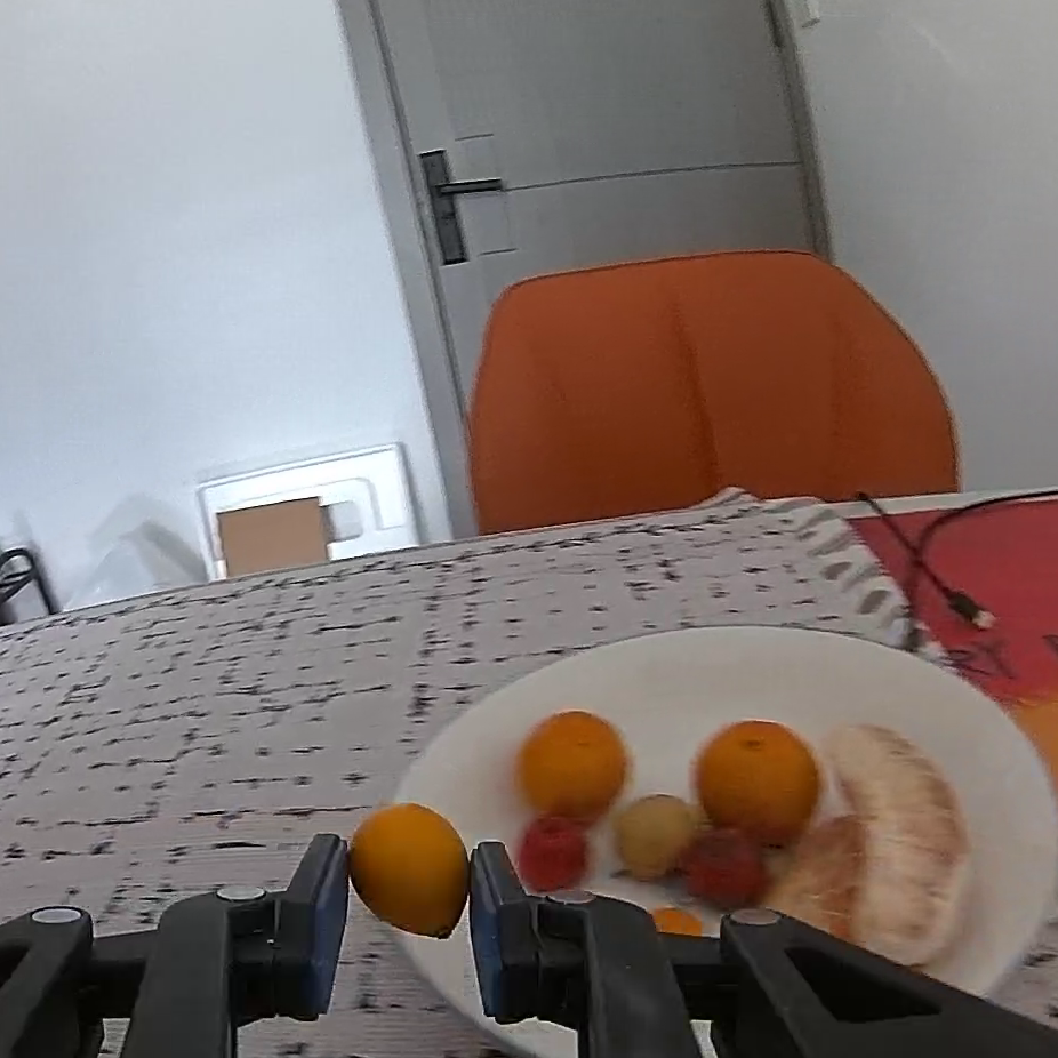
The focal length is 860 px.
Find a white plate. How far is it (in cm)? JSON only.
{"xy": [673, 690], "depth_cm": 31.6}
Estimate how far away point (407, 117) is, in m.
1.45
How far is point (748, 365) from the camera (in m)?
0.76
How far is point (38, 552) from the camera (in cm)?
198.1
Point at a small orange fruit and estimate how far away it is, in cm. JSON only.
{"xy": [571, 763], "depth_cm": 27.7}
